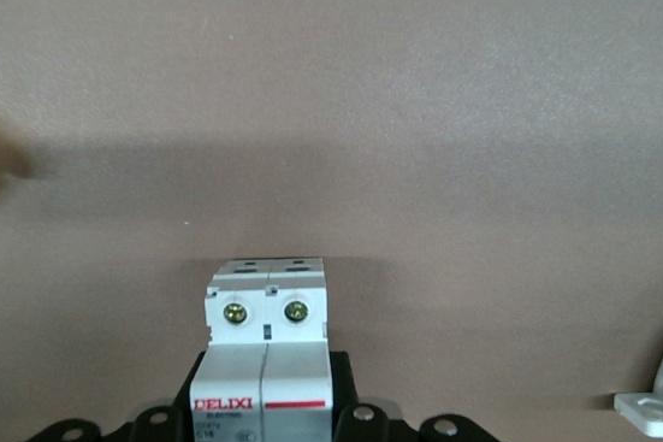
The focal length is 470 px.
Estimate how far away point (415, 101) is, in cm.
16.0
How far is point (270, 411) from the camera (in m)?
0.12
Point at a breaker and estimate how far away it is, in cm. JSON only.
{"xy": [261, 384], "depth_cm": 12.1}
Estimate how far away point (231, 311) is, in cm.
14.1
